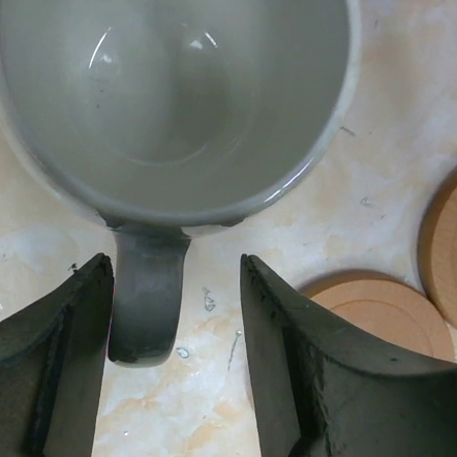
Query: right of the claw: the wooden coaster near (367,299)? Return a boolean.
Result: True
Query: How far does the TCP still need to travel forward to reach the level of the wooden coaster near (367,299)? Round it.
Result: 1 cm.
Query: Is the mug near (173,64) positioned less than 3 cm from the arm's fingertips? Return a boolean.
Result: False
